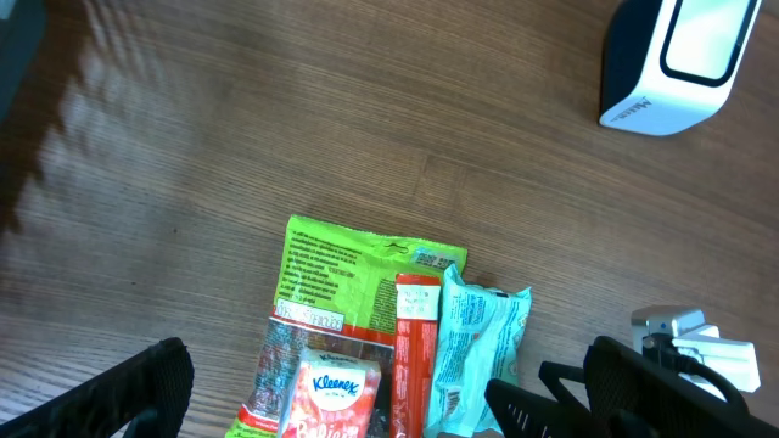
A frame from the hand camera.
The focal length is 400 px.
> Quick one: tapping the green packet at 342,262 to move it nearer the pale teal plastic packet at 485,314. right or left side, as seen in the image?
left
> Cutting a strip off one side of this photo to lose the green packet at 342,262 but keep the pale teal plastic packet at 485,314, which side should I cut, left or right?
left
